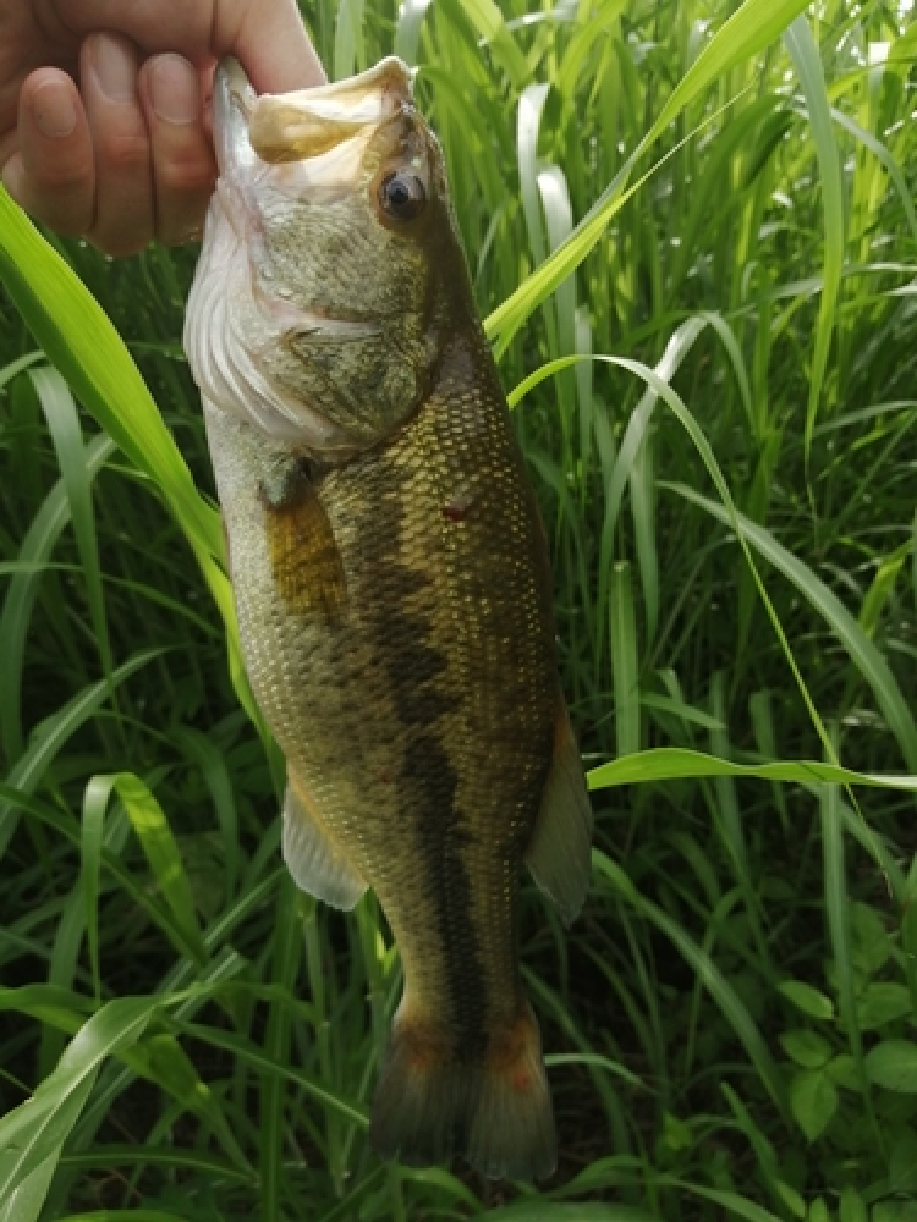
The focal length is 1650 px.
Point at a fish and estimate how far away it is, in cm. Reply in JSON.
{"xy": [392, 587], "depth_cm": 48.7}
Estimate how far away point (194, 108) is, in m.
0.539
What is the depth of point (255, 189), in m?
0.495
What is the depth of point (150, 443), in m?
0.478
